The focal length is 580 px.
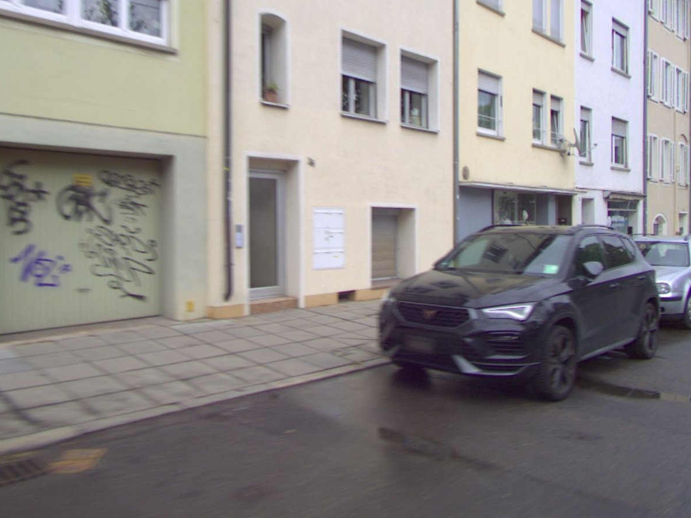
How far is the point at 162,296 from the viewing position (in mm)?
8257

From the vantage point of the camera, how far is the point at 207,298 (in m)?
8.40

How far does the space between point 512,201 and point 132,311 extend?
11.9 meters

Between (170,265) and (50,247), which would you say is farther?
(170,265)

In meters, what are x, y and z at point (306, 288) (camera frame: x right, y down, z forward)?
(-0.67, 0.47, 9.70)

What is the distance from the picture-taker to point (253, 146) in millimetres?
8745

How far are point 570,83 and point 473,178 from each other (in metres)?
7.05

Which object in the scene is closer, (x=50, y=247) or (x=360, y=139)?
(x=50, y=247)

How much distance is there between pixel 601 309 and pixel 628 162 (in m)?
18.2

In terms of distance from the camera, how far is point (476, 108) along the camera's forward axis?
13868 mm

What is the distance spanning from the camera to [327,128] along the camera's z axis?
390 inches

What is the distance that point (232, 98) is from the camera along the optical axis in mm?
8430

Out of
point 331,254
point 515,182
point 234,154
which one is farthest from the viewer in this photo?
point 515,182

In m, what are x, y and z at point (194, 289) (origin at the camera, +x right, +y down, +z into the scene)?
(-2.20, 0.44, 8.23)

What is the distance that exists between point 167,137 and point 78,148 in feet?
4.25

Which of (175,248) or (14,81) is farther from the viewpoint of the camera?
(175,248)

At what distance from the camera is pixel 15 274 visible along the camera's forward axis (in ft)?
21.9

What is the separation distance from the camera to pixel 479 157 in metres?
14.0

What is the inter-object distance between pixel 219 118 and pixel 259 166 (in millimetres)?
1207

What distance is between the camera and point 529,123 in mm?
16033

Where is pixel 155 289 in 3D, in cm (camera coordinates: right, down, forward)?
(-278, 43, 819)

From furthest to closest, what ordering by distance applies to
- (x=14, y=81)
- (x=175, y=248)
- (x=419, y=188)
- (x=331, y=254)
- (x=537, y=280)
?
1. (x=419, y=188)
2. (x=331, y=254)
3. (x=175, y=248)
4. (x=14, y=81)
5. (x=537, y=280)

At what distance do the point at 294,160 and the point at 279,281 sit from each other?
6.48 ft
